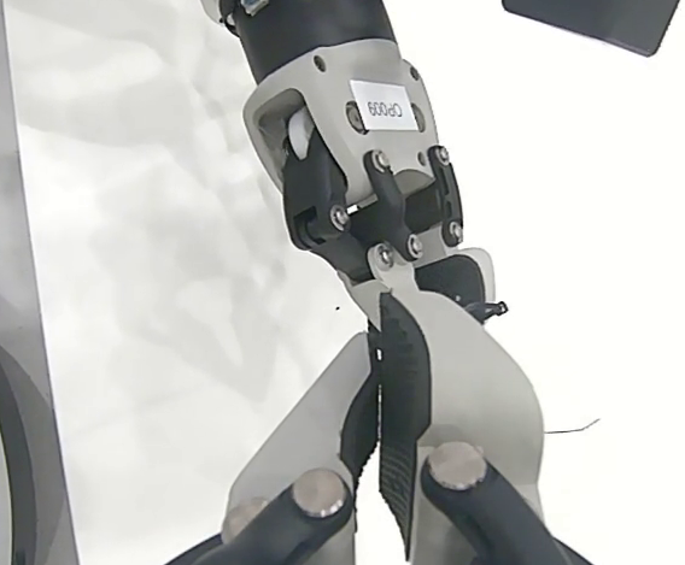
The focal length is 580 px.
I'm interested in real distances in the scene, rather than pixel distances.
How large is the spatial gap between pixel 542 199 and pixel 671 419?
18.5 cm

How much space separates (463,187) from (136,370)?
0.232 m

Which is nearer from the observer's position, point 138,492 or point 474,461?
point 474,461

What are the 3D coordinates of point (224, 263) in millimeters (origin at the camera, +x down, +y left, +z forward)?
(-7, 69, 342)

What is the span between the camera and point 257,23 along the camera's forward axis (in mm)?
199

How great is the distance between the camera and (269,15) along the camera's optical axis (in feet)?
0.639

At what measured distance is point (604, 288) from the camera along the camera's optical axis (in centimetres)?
40.8

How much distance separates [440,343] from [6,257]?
89.1 centimetres

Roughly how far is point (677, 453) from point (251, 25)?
393mm

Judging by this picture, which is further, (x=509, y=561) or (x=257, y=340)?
(x=257, y=340)

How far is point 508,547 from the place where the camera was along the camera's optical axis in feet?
0.237

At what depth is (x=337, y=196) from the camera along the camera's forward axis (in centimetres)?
18.1

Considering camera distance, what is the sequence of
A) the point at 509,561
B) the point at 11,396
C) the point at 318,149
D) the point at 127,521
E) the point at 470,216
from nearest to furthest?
1. the point at 509,561
2. the point at 318,149
3. the point at 127,521
4. the point at 470,216
5. the point at 11,396

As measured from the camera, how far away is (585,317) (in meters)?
0.399

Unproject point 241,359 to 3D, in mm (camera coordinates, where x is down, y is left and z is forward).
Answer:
(47, 58, 332)

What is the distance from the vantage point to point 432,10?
41.7 cm

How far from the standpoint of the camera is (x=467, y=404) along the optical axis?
9.1 cm

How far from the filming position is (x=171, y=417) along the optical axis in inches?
12.40

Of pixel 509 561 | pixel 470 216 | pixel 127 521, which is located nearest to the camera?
pixel 509 561

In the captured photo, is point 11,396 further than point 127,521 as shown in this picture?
Yes

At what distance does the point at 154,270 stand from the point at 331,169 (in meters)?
0.181

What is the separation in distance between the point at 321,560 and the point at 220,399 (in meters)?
0.256

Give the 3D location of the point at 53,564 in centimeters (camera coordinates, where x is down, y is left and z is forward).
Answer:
(35.9, 36.5, 74.7)
